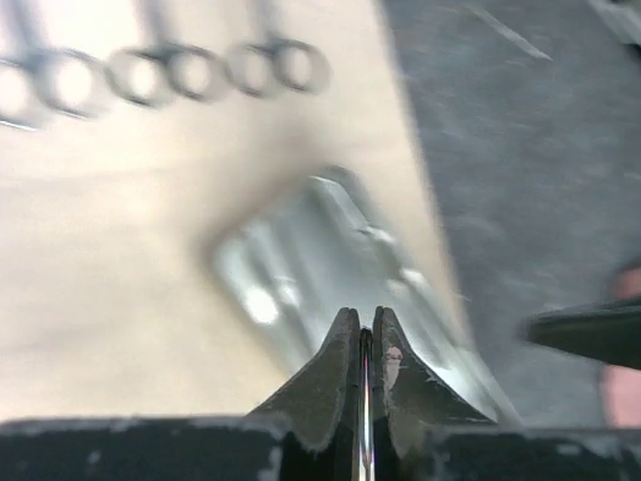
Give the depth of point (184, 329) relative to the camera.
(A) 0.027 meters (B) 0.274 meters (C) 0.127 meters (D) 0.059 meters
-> (B)
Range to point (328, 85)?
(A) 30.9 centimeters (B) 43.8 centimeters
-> (A)
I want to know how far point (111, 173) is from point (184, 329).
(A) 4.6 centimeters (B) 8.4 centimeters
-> (B)
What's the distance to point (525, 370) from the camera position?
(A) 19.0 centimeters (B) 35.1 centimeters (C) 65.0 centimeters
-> (B)
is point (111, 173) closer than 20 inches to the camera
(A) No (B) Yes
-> (B)
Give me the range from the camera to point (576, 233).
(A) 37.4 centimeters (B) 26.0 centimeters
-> (A)
